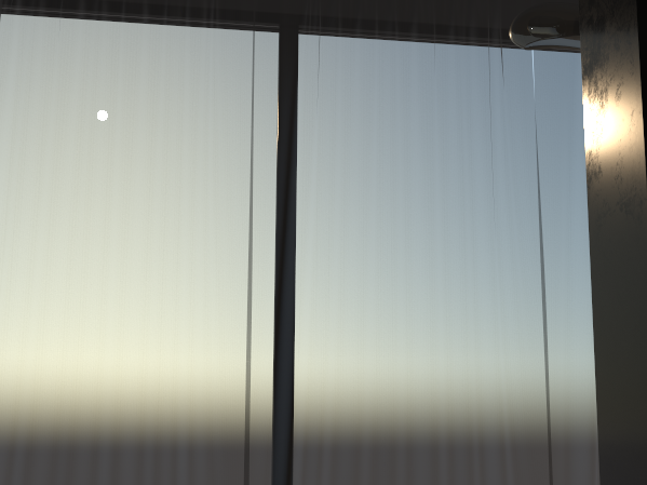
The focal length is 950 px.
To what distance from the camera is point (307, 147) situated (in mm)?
3496

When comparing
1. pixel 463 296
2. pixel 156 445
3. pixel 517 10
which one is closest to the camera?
pixel 156 445

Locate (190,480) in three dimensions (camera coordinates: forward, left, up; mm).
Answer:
(3219, 447, -803)

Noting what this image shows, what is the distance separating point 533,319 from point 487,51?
3.45 feet

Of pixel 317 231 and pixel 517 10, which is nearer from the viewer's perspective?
pixel 317 231

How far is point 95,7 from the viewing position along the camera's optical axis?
361 cm

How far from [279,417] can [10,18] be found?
1.71 metres

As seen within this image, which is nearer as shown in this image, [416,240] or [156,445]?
[156,445]

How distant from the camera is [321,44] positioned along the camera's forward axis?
3.69 m

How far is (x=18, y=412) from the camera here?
10.8 feet

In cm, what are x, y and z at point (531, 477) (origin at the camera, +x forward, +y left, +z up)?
(337, -75, -85)

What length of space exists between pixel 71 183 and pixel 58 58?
0.45 m

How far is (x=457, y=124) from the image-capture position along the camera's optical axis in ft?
11.9

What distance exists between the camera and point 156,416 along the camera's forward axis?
10.8ft

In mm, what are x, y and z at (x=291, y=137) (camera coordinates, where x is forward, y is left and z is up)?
(3604, 118, 392)

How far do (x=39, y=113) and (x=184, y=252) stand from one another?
73 cm

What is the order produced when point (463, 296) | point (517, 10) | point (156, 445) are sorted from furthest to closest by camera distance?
point (517, 10), point (463, 296), point (156, 445)

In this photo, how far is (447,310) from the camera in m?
3.52

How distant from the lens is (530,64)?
3742 millimetres

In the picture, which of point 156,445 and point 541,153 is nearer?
point 156,445

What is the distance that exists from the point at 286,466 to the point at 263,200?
0.96 m

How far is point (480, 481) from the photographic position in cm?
338

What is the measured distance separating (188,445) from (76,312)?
603 mm
